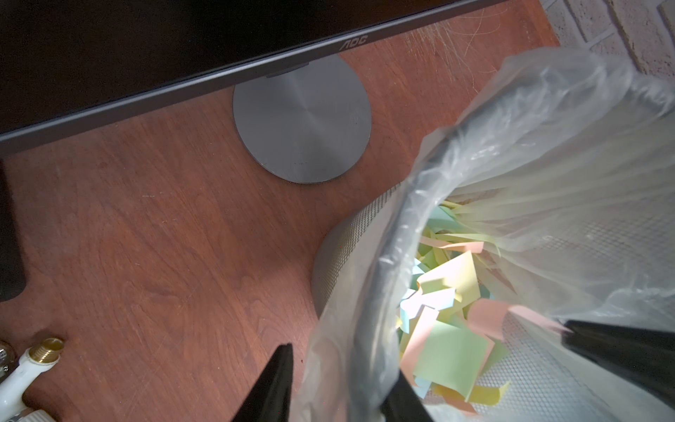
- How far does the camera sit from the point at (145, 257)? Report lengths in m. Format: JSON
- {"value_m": 0.28}
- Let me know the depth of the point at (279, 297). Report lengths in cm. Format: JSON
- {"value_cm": 31}
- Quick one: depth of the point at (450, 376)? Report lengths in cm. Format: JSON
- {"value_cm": 20}
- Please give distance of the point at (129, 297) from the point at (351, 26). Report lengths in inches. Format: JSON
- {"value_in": 13}
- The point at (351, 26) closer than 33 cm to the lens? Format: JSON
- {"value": true}
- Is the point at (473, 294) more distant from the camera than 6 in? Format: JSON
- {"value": true}
